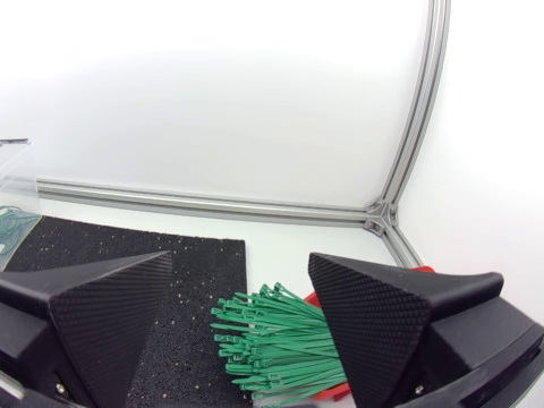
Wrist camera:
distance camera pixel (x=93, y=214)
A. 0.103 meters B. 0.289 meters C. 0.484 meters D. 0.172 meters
C
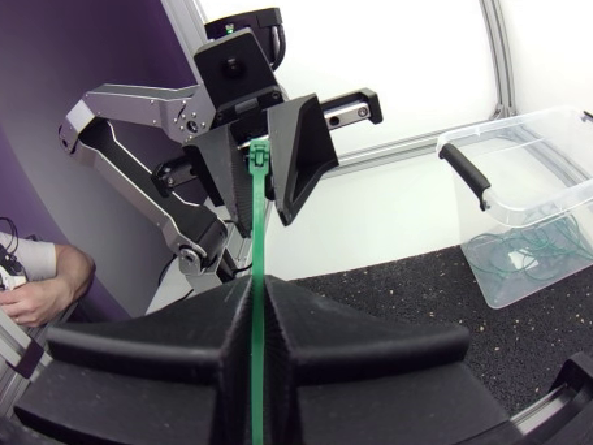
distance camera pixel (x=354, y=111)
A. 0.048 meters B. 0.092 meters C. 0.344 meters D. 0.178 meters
D
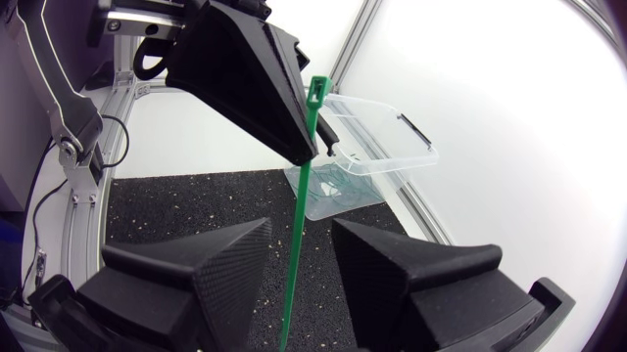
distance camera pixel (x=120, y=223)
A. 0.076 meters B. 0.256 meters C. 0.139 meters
B
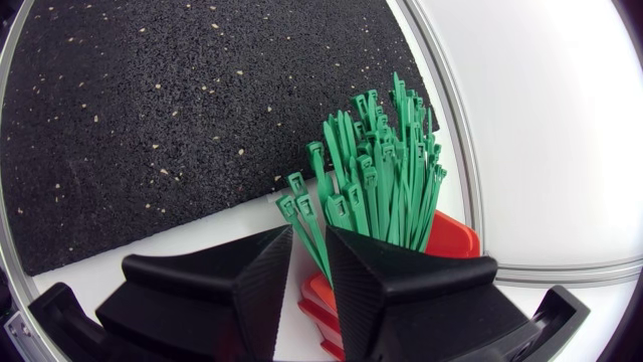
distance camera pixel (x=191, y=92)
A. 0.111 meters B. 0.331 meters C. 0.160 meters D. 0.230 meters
C
